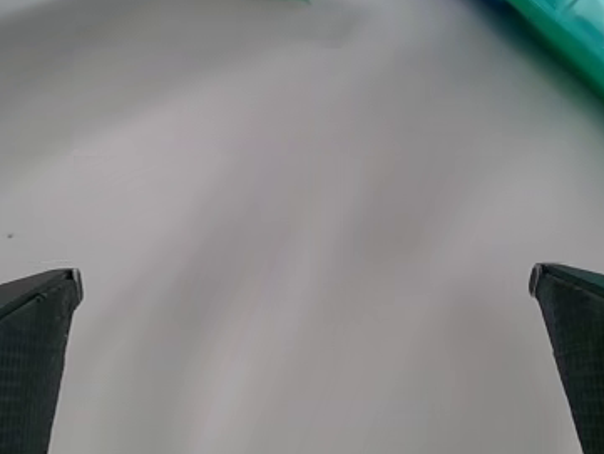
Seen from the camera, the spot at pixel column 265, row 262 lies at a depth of 0.189 meters.
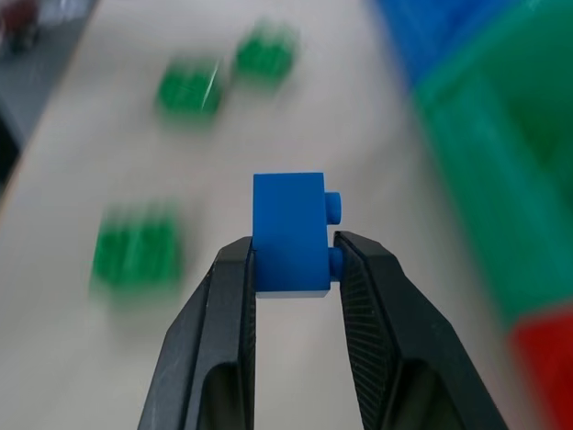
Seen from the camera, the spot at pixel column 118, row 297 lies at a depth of 0.158 meters.
